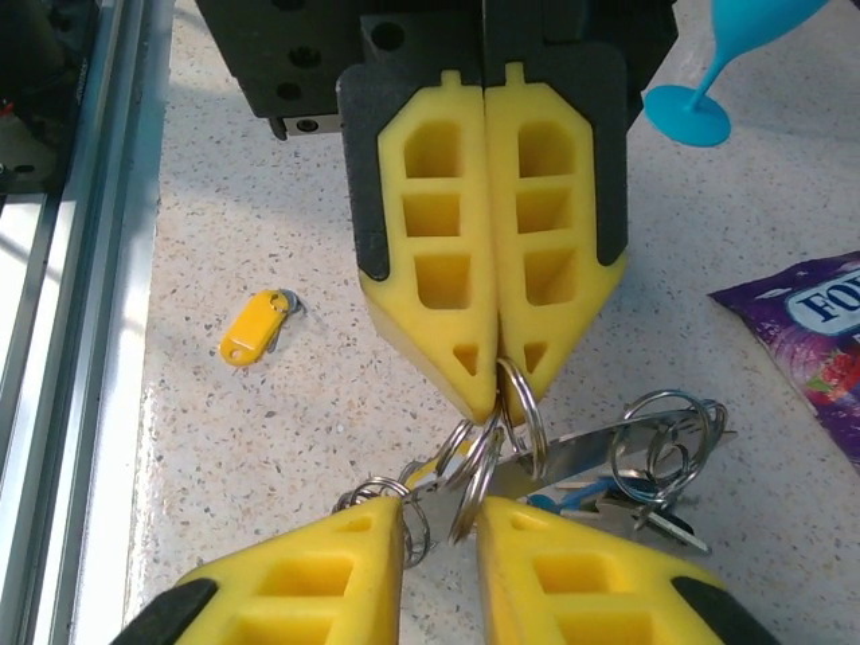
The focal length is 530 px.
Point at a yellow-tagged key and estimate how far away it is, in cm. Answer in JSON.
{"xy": [255, 329], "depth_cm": 28.2}
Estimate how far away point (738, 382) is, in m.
0.311
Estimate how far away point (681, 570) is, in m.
0.065
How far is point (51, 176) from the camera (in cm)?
31.7
